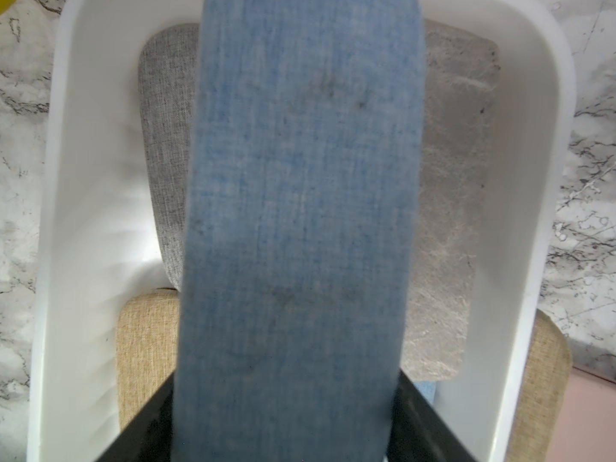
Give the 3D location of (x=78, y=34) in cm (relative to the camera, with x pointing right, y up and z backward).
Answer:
(-11.2, 8.9, -12.9)

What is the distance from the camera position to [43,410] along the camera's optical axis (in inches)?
5.77

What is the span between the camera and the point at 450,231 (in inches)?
5.91

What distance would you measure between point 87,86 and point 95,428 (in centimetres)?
19.8

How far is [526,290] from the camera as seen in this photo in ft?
0.499

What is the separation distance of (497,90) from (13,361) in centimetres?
38.3

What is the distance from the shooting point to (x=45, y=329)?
140 mm

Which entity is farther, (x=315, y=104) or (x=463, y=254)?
(x=463, y=254)

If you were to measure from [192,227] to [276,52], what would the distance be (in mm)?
42

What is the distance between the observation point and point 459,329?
0.154 metres

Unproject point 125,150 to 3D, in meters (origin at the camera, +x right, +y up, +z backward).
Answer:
(-0.110, 0.045, -0.163)

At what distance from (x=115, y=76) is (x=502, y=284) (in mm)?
230

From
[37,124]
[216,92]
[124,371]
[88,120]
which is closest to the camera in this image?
[216,92]

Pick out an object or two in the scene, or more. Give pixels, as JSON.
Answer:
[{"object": "darker blue case", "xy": [306, 195]}]

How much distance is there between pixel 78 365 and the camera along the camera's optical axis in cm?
16.1

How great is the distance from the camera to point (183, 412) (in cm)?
6.6

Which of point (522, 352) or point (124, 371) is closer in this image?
point (522, 352)

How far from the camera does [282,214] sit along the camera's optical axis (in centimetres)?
6.8
